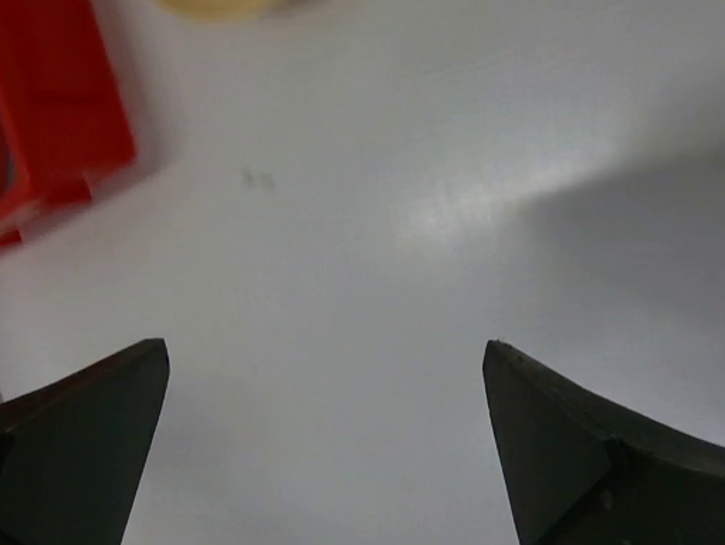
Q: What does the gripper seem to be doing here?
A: The gripper is over a mostly bare surface holding nothing, so the exact task isn't clear.
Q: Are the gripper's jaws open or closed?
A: The gripper's jaws are open, with a wide gap between them.
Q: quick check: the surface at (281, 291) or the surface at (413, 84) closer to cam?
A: the surface at (413, 84)
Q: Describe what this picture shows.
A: Two dark gripper fingers are over a shiny pale grey surface, with part of a red plastic object at the upper left and the edge of a yellowish item at the top.
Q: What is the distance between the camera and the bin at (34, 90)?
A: 29.8 centimetres
